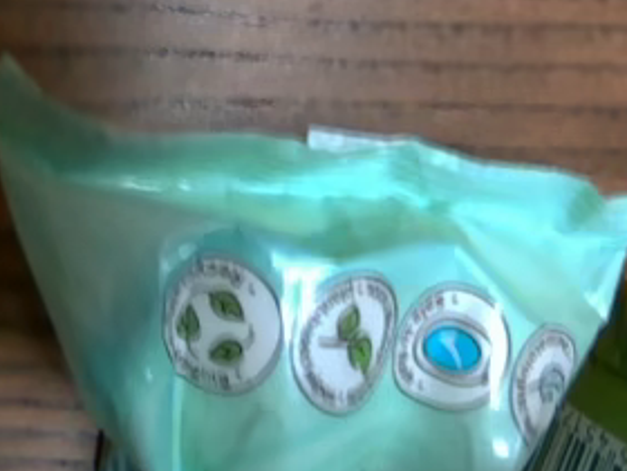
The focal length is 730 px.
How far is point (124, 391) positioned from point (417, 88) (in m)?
0.066

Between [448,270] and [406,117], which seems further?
[406,117]

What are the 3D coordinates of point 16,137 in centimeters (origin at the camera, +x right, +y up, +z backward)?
(-3.0, 1.0, -7.1)

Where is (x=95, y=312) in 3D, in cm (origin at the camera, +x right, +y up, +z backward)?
(-2.2, -0.8, -7.4)

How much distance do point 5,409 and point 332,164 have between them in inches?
2.35

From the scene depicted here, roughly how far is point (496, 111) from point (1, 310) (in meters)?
0.081

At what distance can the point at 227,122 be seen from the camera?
0.342ft

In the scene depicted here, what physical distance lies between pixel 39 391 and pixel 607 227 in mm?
81

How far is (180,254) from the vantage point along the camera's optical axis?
0.240ft

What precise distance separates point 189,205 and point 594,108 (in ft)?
0.269

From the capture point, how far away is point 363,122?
11.1cm

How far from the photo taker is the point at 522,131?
0.121 metres

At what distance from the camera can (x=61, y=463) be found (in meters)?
0.105

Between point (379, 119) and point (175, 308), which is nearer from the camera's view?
point (175, 308)

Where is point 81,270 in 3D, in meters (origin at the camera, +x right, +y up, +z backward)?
(-0.024, -0.003, -0.073)

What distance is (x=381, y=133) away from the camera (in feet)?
0.369

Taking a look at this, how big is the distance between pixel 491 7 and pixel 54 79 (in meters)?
0.068

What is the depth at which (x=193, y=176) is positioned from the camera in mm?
74

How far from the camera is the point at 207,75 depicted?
102 millimetres

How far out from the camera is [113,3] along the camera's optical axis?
0.314ft
